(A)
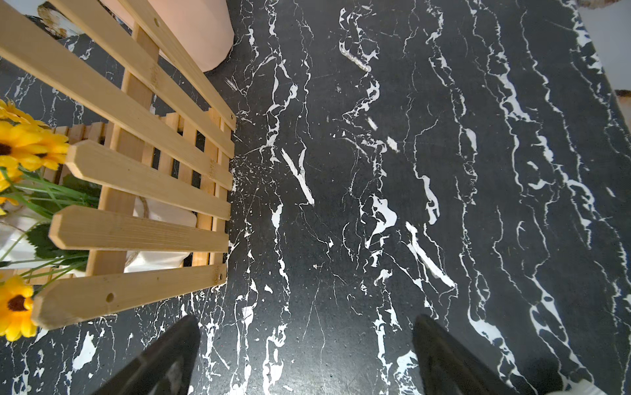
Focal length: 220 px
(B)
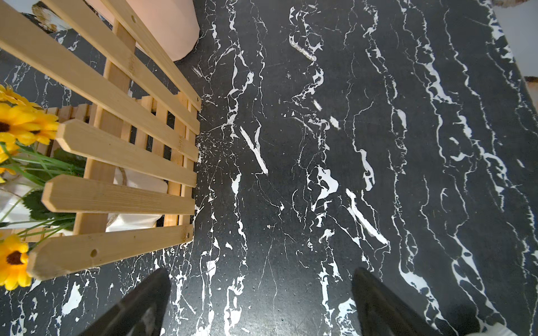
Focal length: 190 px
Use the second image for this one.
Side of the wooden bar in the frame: left.
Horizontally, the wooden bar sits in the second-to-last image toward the left.
